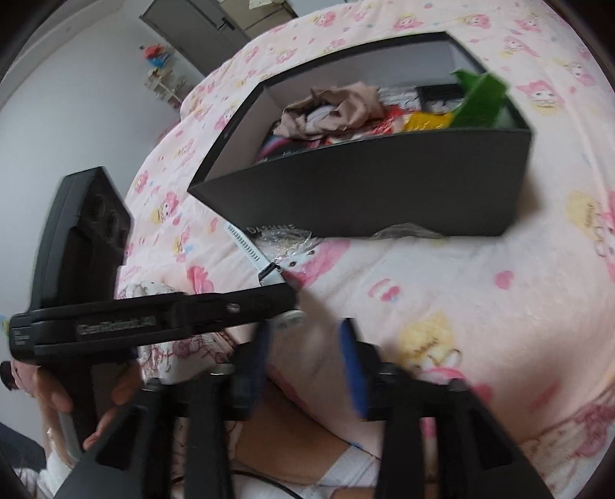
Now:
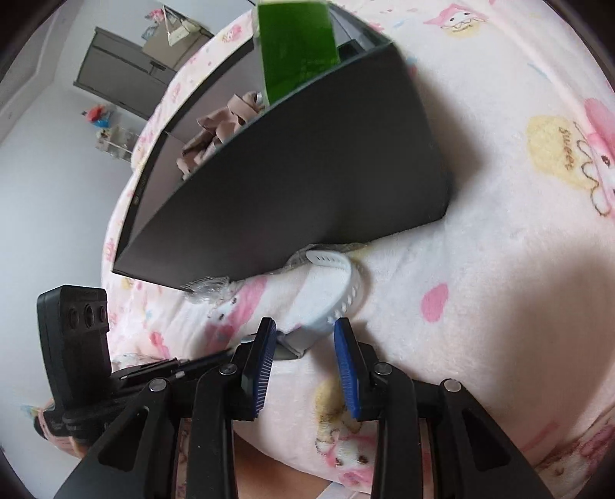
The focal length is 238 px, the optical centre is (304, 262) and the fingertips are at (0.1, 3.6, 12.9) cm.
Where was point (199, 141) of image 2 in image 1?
[302, 105]
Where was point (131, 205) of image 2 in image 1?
[219, 139]
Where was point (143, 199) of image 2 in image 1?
[231, 137]
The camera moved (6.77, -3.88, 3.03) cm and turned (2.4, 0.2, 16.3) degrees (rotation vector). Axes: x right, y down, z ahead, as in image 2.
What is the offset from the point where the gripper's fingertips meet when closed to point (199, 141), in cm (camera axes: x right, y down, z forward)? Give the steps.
Same point in image 1: (302, 105)
Lens distortion: too large to triangulate
Depth ≈ 22.7 cm
Right of the camera ≈ -12.1 cm
Down from the camera ≈ -13.9 cm
From the fingertips = (right, down, depth) − fingertips = (-12.1, -13.9, 22.7) − (0.1, 3.6, 12.9) = (-12.2, -17.5, 9.8) cm
Between the fingers? no
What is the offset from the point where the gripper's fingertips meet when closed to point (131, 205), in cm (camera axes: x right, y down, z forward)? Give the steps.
Same point in image 1: (219, 139)
Lens distortion: too large to triangulate
Depth ≈ 21.8 cm
Right of the camera ≈ -20.3 cm
Down from the camera ≈ -6.7 cm
From the fingertips = (right, down, depth) − fingertips = (-20.3, -6.7, 21.8) − (0.1, 3.6, 12.9) = (-20.4, -10.3, 8.9) cm
Between the fingers? no
